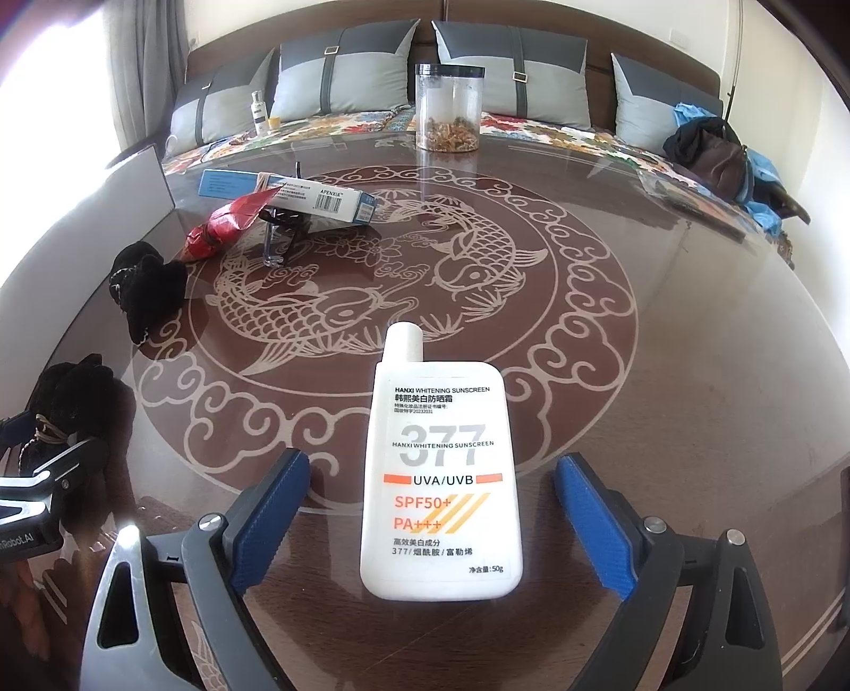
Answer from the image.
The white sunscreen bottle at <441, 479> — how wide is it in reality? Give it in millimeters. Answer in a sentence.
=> Side to side, the width of the white sunscreen bottle at <441, 479> is about 48 millimeters.
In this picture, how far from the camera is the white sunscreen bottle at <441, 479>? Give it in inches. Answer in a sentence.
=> The distance between the lens and the white sunscreen bottle at <441, 479> is 3.8 inches.
